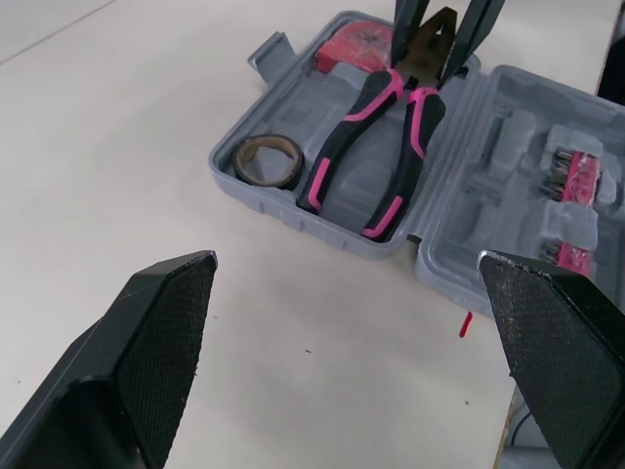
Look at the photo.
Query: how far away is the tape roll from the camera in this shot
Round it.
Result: 9 inches
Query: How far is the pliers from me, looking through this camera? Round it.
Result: 9 inches
